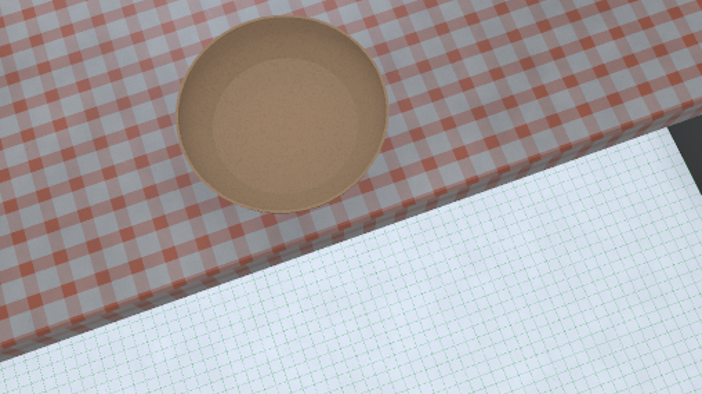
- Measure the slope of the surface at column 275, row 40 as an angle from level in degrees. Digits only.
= 46
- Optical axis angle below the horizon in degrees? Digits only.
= 73
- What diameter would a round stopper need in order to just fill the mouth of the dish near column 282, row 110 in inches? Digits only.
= 4.4
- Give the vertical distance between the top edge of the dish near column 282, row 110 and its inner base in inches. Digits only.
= 0.8
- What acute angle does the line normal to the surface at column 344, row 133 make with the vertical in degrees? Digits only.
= 0
